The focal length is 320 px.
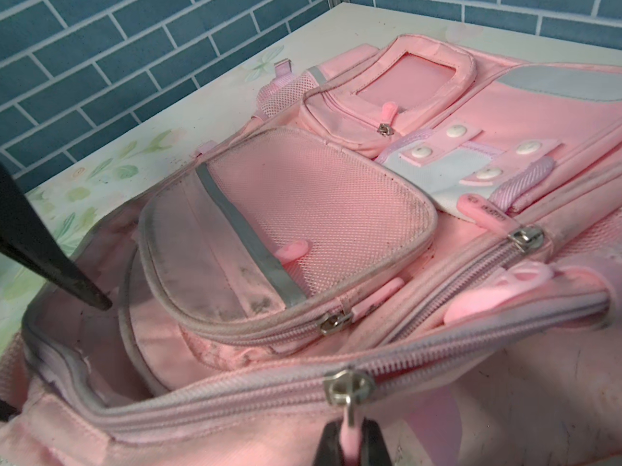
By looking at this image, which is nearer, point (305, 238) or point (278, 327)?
point (278, 327)

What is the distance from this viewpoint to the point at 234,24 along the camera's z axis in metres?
0.659

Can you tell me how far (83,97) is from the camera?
60.3 cm

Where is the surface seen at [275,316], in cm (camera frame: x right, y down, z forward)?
(-1.5, 3.6, 15.0)

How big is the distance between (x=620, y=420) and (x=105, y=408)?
23.6cm

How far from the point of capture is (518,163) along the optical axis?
0.184 metres

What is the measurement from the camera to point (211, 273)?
185 mm

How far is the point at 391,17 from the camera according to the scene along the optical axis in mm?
550

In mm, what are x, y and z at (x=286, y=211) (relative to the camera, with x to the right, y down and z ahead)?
(-14, -12, 219)

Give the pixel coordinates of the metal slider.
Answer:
(349, 387)

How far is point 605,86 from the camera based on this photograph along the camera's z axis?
205 mm

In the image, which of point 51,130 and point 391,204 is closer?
point 391,204

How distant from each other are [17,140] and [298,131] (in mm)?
547

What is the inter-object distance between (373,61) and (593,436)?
357 mm

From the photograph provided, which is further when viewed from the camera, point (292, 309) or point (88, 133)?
point (88, 133)

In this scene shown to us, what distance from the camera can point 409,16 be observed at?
0.530m

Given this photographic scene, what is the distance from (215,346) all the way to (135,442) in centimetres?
4.8

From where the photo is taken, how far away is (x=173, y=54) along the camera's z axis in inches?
24.98
